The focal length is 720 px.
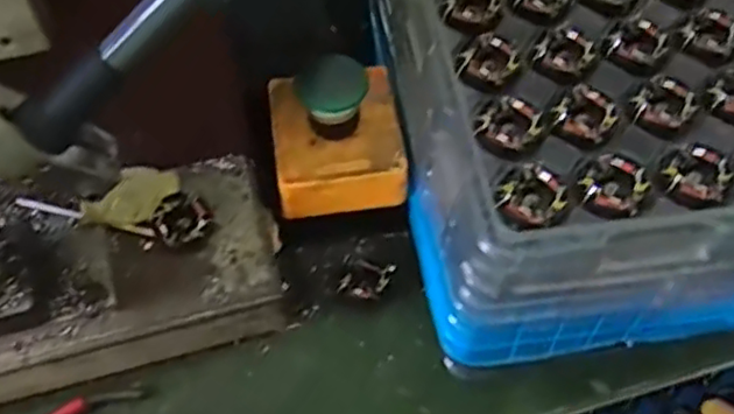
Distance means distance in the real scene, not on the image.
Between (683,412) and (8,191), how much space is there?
0.56m

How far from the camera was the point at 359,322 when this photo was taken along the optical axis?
412mm

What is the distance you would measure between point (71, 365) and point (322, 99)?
18.9cm

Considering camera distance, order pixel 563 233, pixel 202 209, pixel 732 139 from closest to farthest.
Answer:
pixel 563 233 → pixel 732 139 → pixel 202 209

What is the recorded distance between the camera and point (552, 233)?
0.31 m

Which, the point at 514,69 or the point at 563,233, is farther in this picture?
the point at 514,69

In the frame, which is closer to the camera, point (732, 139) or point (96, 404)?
point (732, 139)

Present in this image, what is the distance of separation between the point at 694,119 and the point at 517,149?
0.283ft

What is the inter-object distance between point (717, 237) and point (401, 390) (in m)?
0.18

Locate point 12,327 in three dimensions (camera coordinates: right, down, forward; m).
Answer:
(-0.169, 0.057, 0.338)

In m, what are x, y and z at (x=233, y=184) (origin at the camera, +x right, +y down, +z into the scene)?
(-0.074, -0.012, 0.400)

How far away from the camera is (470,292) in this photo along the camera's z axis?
33.8 cm

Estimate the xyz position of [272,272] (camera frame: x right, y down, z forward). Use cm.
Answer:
(-5.0, 3.4, 37.5)

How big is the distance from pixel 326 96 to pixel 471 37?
8.0cm

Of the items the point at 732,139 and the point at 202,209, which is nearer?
the point at 732,139

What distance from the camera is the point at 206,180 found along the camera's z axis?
1.309 feet

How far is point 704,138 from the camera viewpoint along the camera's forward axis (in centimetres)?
34.1

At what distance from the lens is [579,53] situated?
0.36 meters

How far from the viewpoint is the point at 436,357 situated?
40.3 centimetres

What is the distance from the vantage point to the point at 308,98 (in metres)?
0.39

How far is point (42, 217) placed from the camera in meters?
0.39

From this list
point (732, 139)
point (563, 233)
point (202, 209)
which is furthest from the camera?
point (202, 209)

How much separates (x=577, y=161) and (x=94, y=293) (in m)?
0.24
